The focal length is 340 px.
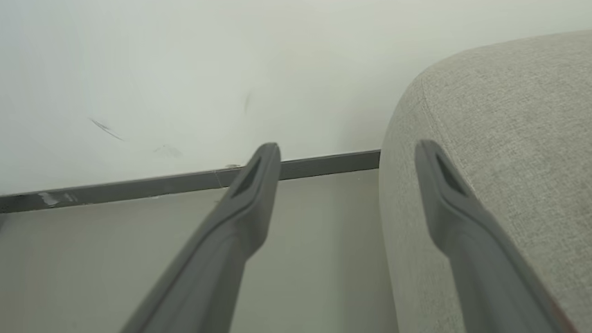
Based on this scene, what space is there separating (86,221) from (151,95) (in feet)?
1.02

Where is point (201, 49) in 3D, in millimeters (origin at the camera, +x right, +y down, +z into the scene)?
(-139, -175, 515)

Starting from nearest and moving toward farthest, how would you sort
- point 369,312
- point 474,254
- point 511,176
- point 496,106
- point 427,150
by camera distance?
point 474,254, point 427,150, point 511,176, point 496,106, point 369,312

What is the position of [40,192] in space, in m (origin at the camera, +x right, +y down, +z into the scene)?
(-0.510, 0.050, 0.733)

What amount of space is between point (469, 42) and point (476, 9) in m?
0.05

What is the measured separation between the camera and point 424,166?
95 millimetres

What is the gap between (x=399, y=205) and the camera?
270 millimetres

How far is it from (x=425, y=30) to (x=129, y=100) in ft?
1.59

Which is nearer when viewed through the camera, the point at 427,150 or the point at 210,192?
the point at 427,150

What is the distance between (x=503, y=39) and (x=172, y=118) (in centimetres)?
55.1

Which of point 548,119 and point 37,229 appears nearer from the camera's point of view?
point 548,119

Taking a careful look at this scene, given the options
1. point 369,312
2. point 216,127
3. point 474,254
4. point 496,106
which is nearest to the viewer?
point 474,254

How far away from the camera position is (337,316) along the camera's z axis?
483 millimetres

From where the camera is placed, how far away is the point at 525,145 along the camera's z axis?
0.18 m

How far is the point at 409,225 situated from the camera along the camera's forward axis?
9.58 inches

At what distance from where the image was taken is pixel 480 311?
6.5cm

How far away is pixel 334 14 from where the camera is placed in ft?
1.54

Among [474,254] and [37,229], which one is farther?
[37,229]

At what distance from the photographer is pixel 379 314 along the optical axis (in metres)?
0.47

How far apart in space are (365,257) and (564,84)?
0.39 metres

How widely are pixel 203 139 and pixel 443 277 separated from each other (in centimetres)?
52.0

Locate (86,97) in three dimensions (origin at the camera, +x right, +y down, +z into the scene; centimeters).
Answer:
(-33.8, -11.4, 58.0)

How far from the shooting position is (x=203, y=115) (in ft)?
1.96
